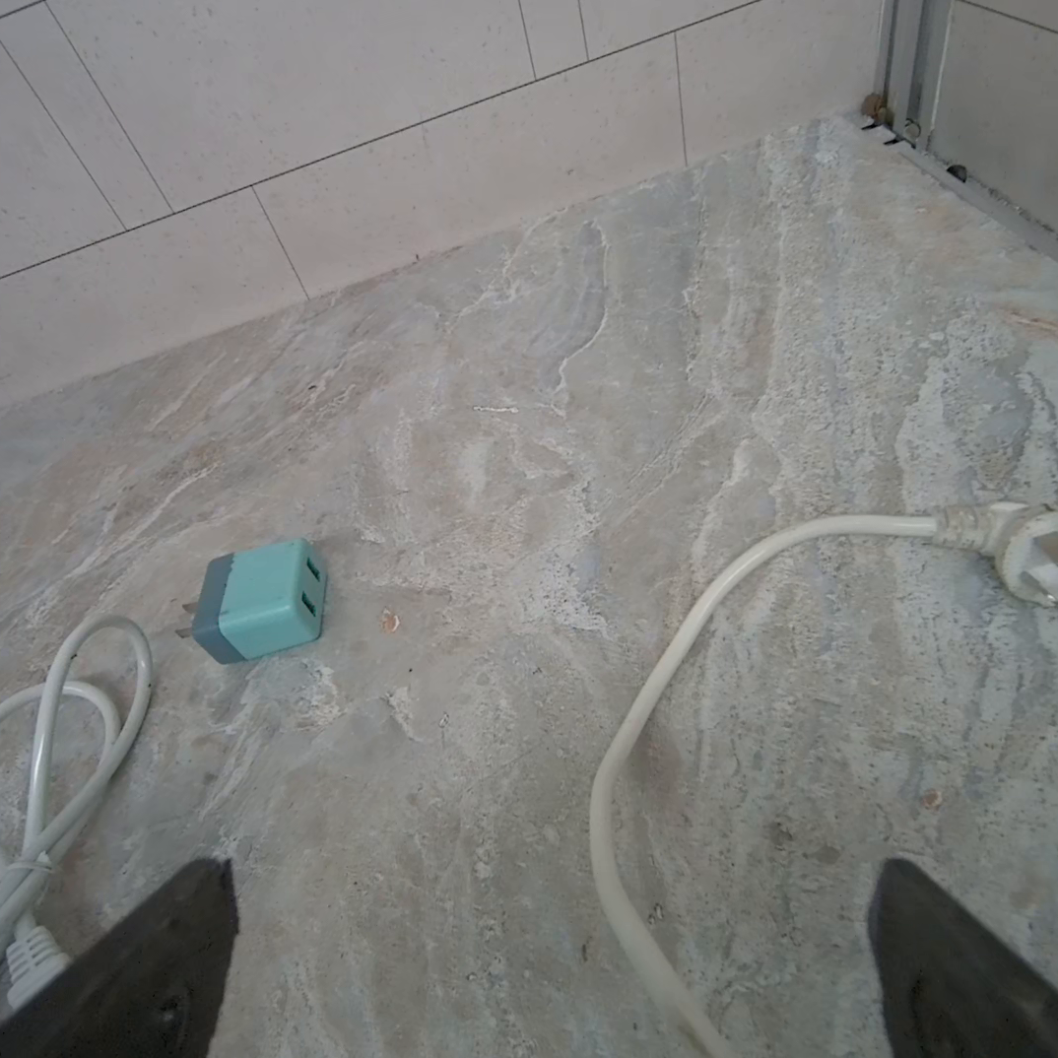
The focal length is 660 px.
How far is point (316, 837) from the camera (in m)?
0.231
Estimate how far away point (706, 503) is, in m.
0.279
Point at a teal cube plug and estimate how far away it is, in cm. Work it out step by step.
Position in the image: (263, 587)
Edge pixels: (246, 551), (269, 653)
Size in the image = sqrt((269 - 246)**2 + (653 - 551)**2) = 105 px
Physical size ~ 4.3 cm
Depth = focal length * physical size / size in the image = 660 * 4.3 / 105 = 27.0 cm
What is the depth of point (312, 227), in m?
0.500
